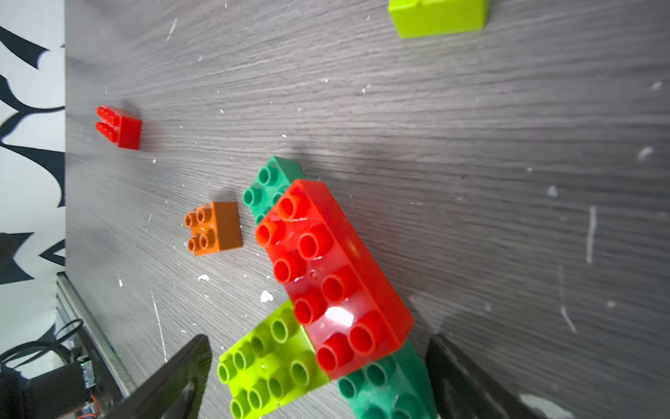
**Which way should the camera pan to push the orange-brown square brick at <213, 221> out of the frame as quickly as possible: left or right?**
Right.

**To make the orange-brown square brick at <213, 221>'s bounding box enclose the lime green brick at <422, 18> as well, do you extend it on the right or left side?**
Right.

